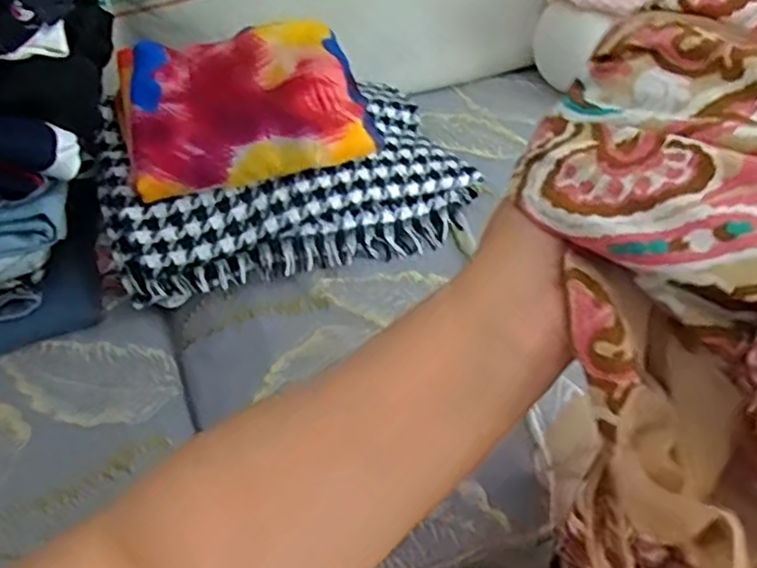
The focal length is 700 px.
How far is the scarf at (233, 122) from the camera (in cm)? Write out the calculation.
Endpoints: (120, 127), (357, 84)
Real size ≈ 22.1 cm
Size in the image = √((357 − 120)² + (127 − 84)²) = 241 px
Depth = focal length × real size ÷ size in the image = 700 × 22.1 ÷ 241 = 64.2 cm
